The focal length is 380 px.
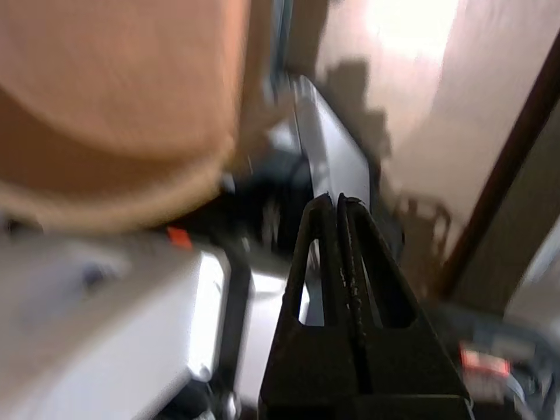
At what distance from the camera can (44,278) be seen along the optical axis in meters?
0.303

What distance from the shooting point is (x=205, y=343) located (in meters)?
0.375

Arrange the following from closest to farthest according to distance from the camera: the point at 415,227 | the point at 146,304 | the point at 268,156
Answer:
1. the point at 146,304
2. the point at 268,156
3. the point at 415,227

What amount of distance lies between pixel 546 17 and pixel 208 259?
0.653 m

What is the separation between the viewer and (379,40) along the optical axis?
0.670m

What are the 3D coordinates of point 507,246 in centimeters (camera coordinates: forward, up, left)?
(56.6, -5.6, -35.0)

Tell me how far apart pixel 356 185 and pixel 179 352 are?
0.339 meters

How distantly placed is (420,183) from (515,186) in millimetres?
190

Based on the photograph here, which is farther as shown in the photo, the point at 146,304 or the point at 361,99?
the point at 361,99

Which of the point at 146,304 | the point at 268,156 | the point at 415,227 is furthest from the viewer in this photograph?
the point at 415,227

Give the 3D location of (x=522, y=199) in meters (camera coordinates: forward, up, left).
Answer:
(0.562, 0.016, -0.370)

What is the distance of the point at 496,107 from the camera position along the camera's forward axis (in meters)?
0.663

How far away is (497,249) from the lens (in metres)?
0.598

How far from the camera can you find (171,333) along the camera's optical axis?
329 mm

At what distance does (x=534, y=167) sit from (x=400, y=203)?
10.68 inches

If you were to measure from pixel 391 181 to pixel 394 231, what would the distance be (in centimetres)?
20.5

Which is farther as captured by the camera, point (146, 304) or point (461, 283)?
point (461, 283)

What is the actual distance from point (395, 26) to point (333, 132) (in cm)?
27.6

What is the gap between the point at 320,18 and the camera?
688mm

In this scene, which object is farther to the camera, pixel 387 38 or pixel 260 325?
pixel 387 38

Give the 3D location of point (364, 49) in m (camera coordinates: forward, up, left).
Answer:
(0.684, 0.292, -0.155)

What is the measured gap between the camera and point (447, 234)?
0.790 meters

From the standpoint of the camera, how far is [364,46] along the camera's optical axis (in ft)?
2.235
